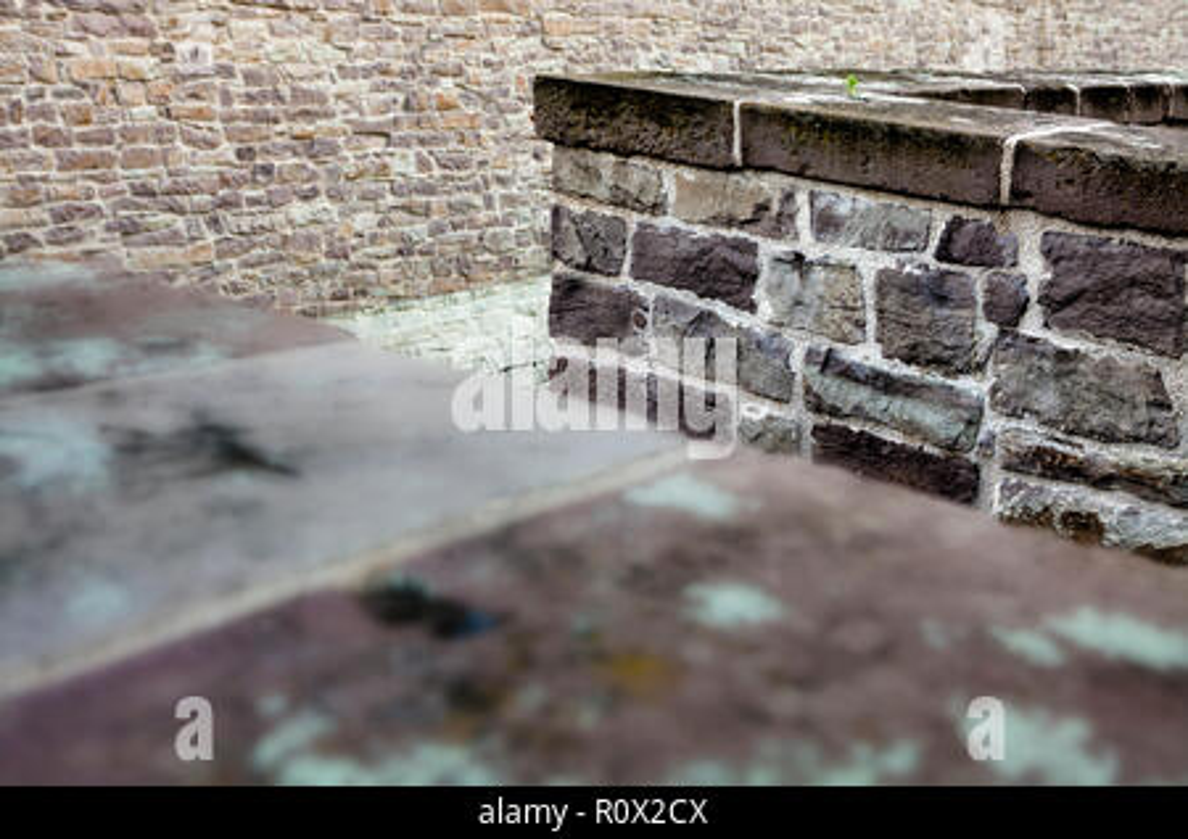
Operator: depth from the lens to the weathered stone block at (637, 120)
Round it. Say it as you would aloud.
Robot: four hundred thirty-two centimetres
